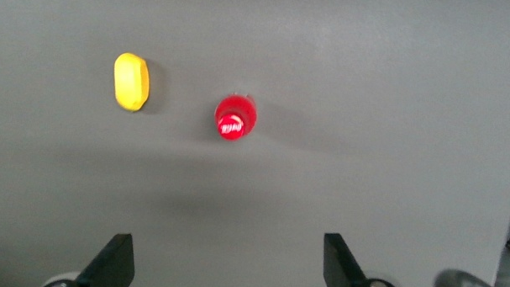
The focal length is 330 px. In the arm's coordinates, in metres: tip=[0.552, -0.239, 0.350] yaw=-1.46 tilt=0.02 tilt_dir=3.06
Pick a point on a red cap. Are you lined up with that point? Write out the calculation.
Red cap: at (234, 116)
Where the gripper would land: (240, 129)
Error right in the picture ≈ -0.002 m
Error up in the picture ≈ 0.040 m
Picture right, in the arm's axes = (cos(yaw), sin(yaw)) = (cos(-1.46), sin(-1.46)) = (0.111, -0.994)
Picture up, in the arm's axes = (-sin(yaw), cos(yaw)) = (0.994, 0.111)
Move = error right · picture right + error up · picture up = -0.002 · (0.111, -0.994) + 0.040 · (0.994, 0.111) = (0.040, 0.006) m
Goal = tip + move = (0.552, -0.239) + (0.040, 0.006) = (0.592, -0.233) m
Length of the move = √(0.040² + 0.006²) = 0.040 m
Lined up (within 0.02 m)? 0.040 ≥ 0.02, so no
